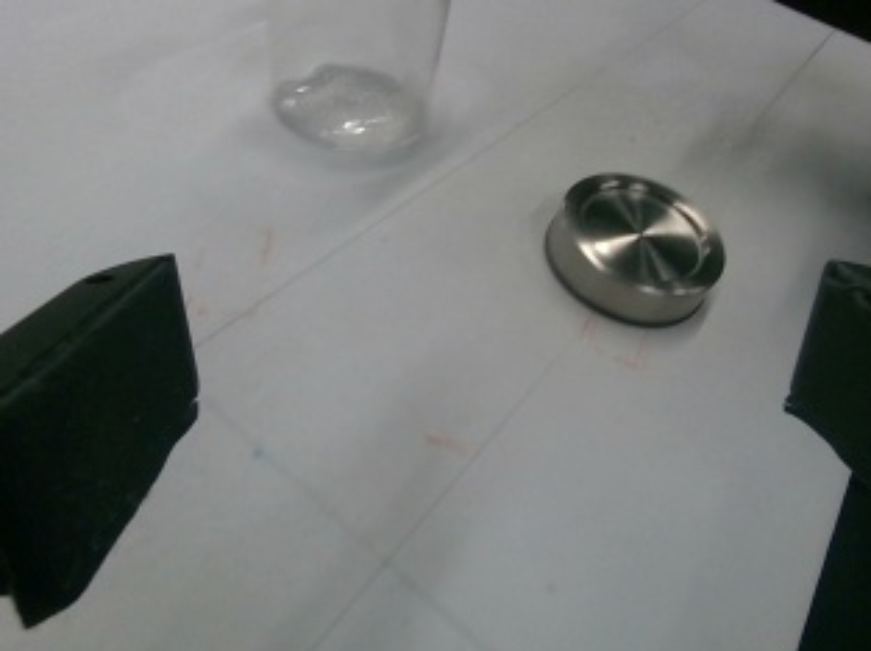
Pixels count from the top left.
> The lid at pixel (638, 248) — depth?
24.4 cm
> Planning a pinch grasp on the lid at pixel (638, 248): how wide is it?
6.9 cm
